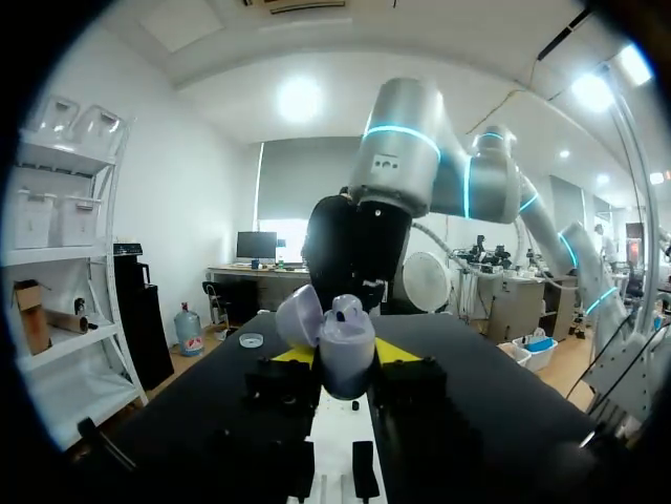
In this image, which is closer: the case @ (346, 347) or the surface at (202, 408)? the case @ (346, 347)
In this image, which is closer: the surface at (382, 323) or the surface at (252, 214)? the surface at (382, 323)
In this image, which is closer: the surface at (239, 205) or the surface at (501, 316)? the surface at (501, 316)
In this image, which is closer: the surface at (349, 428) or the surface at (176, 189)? the surface at (349, 428)
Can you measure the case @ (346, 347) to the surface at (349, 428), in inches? around 8.7 inches
